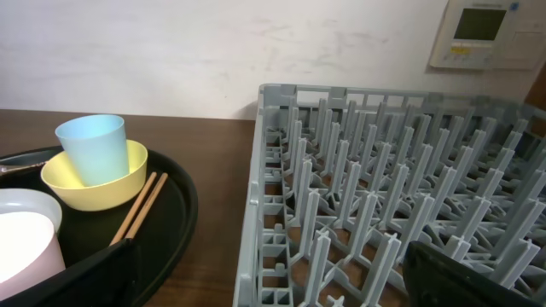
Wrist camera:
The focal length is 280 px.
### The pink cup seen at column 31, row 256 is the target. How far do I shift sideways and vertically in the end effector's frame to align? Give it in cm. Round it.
Go 17cm to the left and 8cm down.

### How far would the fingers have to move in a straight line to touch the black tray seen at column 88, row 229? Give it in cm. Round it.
31cm from the fingertips.

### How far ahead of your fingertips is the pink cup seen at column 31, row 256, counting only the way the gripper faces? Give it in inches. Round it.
3in along the approach axis.

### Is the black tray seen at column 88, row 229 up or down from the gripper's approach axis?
It's down.

